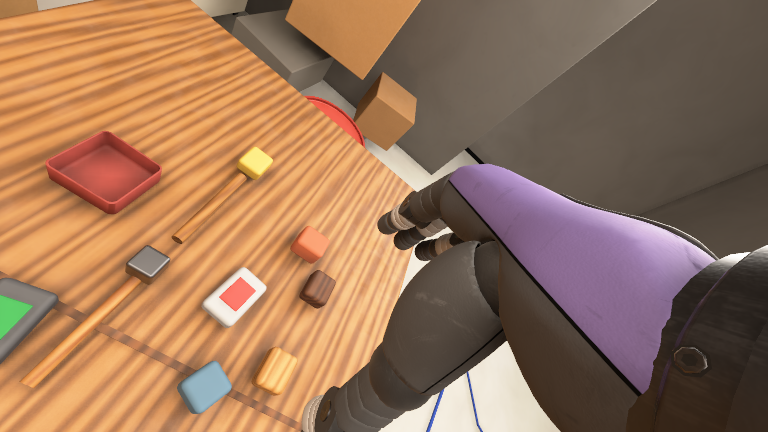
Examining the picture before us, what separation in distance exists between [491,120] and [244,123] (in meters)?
1.731

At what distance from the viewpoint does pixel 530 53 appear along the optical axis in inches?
67.99

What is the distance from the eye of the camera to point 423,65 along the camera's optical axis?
193.0cm

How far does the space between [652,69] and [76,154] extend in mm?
3229

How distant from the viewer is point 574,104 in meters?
2.604

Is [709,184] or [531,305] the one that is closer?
[531,305]

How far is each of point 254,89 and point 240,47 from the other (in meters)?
0.143

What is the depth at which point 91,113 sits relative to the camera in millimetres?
530

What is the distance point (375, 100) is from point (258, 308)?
57.03 inches

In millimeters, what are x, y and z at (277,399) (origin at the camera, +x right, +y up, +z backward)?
(-173, -298, -502)

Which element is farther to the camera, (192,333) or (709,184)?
(709,184)

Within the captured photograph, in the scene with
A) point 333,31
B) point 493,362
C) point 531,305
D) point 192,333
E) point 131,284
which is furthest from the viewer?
point 493,362

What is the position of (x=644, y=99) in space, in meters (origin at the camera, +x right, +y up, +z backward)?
(2.058, 0.920, -2.439)

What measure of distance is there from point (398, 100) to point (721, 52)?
230.4 cm

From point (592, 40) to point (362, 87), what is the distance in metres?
1.346

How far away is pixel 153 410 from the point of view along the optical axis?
0.411 m

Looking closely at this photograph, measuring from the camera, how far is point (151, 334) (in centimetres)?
44.5

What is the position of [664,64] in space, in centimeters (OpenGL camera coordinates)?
(205.3, 110.9, -226.0)

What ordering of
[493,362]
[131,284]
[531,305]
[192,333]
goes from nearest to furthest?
1. [531,305]
2. [131,284]
3. [192,333]
4. [493,362]

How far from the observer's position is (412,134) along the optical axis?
7.457 feet

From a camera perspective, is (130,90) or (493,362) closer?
(130,90)

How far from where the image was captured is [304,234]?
616 mm

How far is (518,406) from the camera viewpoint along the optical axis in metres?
1.868
